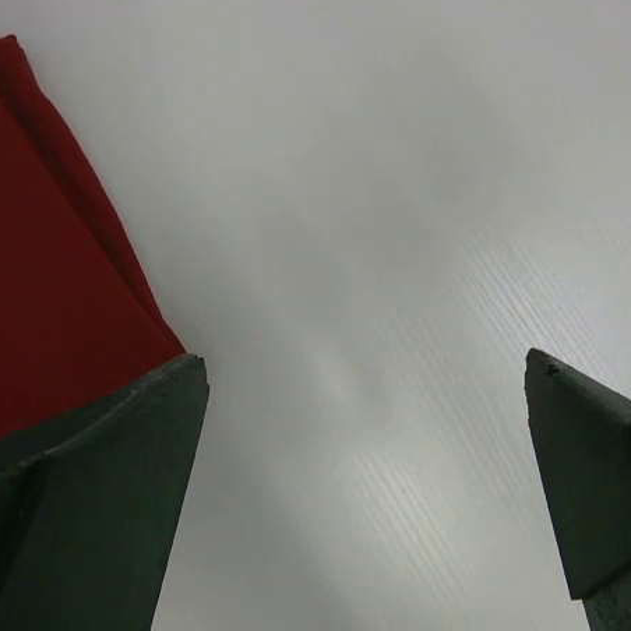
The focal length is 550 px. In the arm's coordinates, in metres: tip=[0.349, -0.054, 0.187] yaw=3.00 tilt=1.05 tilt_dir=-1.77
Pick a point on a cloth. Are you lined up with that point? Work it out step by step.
Cloth: pixel (34, 317)
Spot straight below the gripper: (338, 381)
Gap right in the image ≈ -0.156 m
Gap up in the image ≈ 0.029 m
Image right, in the arm's axes = (cos(yaw), sin(yaw)) = (cos(3.00), sin(3.00)) = (-0.990, 0.141)
Image up, in the arm's axes = (-sin(yaw), cos(yaw)) = (-0.141, -0.990)
Move = gap right × image right + gap up × image up = -0.156 × (-0.990, 0.141) + 0.029 × (-0.141, -0.990) = (0.150, -0.051) m
Goal = tip + move = (0.349, -0.054) + (0.150, -0.051) = (0.499, -0.105) m
Length of the move = √(0.150² + (-0.051)²) = 0.158 m
Lined up (within 0.02 m)? 0.158 ≥ 0.02, so no
